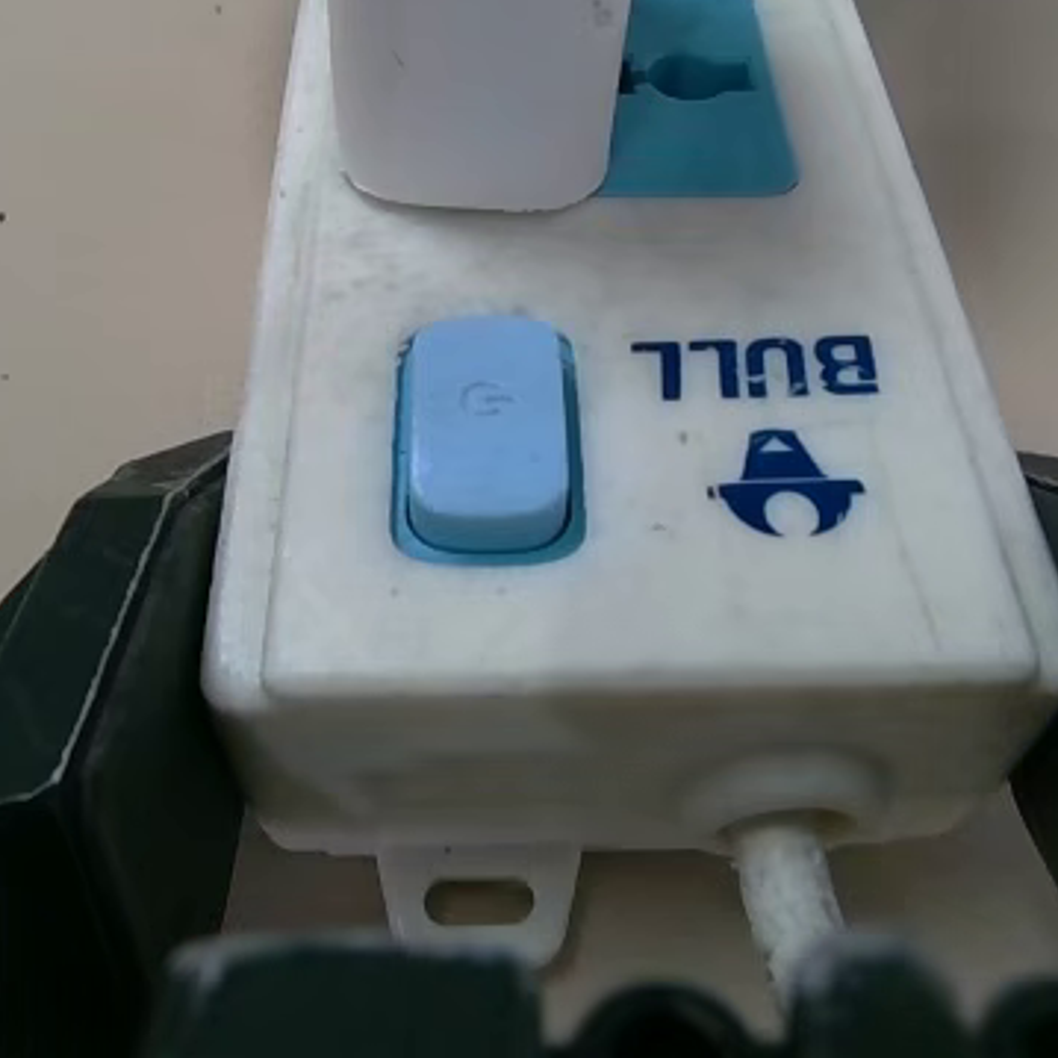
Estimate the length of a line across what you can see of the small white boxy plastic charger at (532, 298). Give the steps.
Actual size ≈ 5.5 cm
Edge pixels: (263, 268), (975, 348)
Apparent size = √((975 - 263)² + (348 - 268)²) = 716 px
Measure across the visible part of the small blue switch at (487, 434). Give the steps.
Actual size ≈ 1.1 cm
Edge pixels: (405, 434), (567, 434)
Apparent size = 567 - 405 = 162 px
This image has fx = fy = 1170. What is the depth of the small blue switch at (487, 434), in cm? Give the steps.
Depth = focal length × actual size / apparent size = 1170 × 1.1 / 162 = 7.9 cm
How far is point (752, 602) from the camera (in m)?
0.074
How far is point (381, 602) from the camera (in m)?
0.073
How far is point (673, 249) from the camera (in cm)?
9.3
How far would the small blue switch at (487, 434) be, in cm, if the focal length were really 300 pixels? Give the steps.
Depth = focal length × actual size / apparent size = 300 × 1.1 / 162 = 2.0 cm
